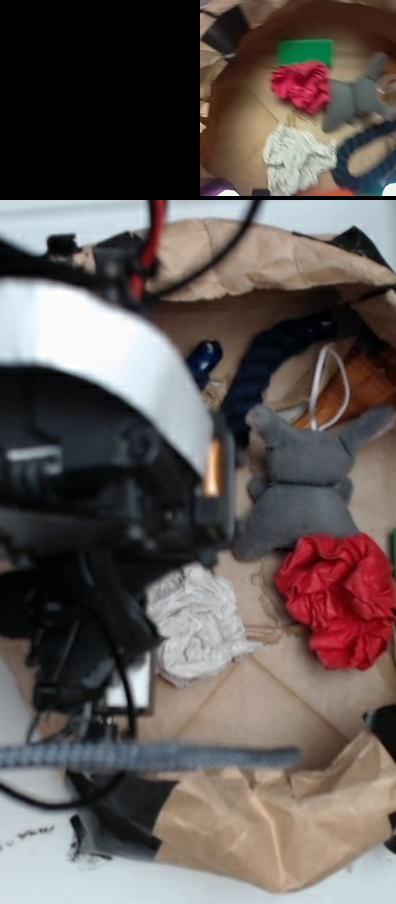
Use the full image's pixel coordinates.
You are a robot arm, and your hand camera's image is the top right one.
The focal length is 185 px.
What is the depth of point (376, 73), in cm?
18.4
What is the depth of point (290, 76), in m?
0.187
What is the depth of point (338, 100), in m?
0.190
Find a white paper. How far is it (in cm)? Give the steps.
Location: (295, 160)
Edges: (263, 155), (320, 173)
Apparent span = sqrt((320 - 263)^2 + (173 - 155)^2) = 60 px
True span ≈ 6.2 cm
Distance = focal length * true span / apparent span = 185 * 6.2 / 60 = 19.1 cm
